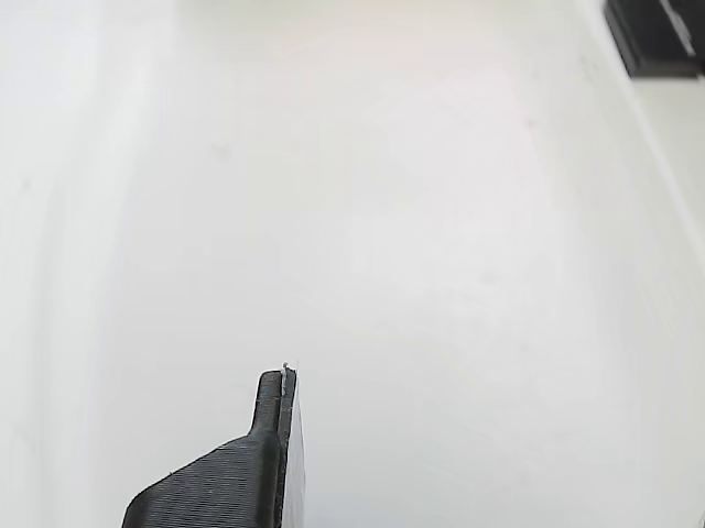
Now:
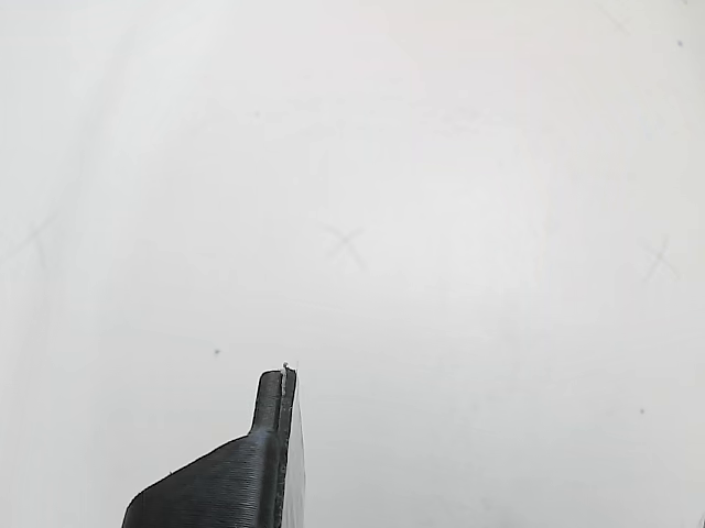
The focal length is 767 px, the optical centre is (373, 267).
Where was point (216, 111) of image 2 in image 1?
[136, 301]
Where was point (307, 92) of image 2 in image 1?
[206, 270]
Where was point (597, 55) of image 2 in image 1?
[457, 170]
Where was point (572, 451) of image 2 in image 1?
out of view
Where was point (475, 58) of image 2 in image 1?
[344, 204]
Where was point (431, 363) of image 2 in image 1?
[342, 485]
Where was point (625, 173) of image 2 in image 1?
[491, 283]
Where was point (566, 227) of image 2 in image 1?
[441, 348]
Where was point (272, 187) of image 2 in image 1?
[193, 362]
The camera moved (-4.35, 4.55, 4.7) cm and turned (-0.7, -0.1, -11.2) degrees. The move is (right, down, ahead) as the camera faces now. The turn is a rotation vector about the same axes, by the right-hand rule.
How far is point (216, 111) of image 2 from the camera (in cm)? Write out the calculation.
Same point in image 1: (136, 301)
Lens distortion: too large to triangulate
Estimated depth: about 25.4 cm
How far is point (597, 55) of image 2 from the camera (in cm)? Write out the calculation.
Same point in image 1: (457, 170)
Lens distortion: too large to triangulate
Estimated depth: about 27.4 cm
